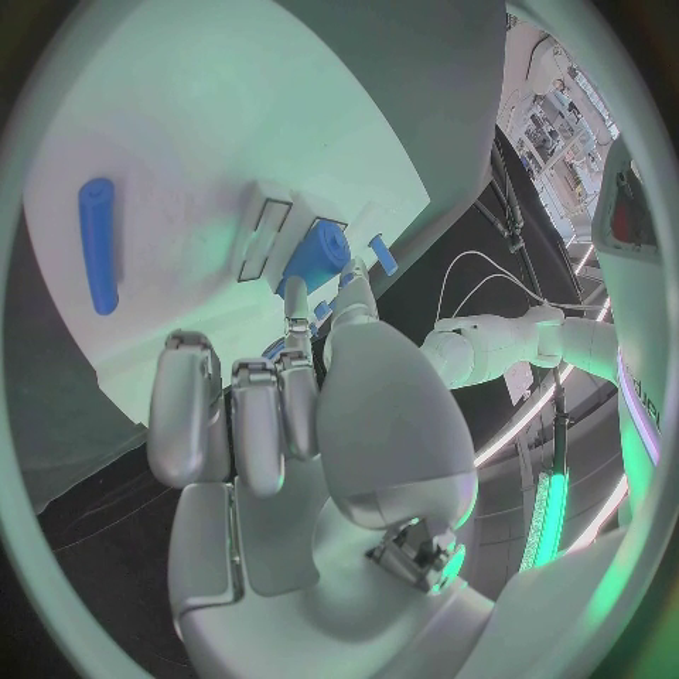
1. From where the camera stands, is the spot at pixel [381, 208] or the spot at pixel [333, 163] closer?
The spot at pixel [333, 163]
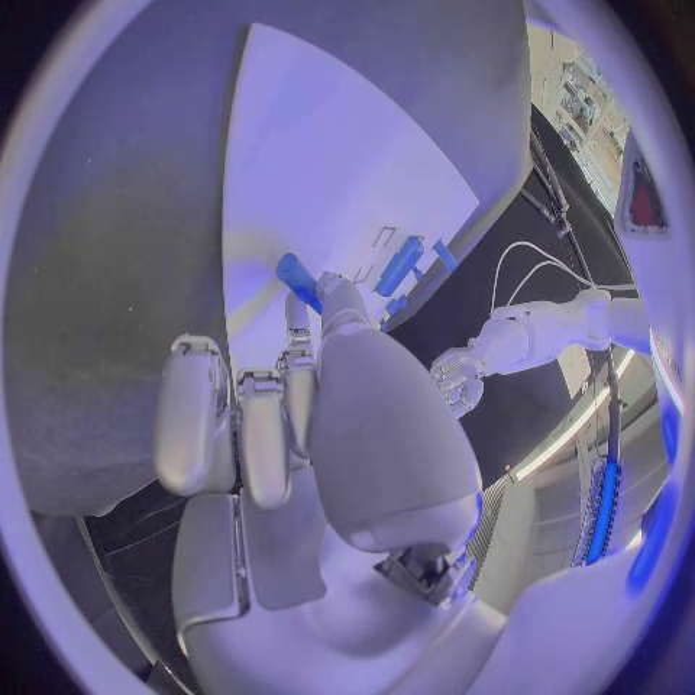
2. From where the camera stands, is the spot at pixel [323, 219] or the board at [348, 161] closer?
The board at [348, 161]
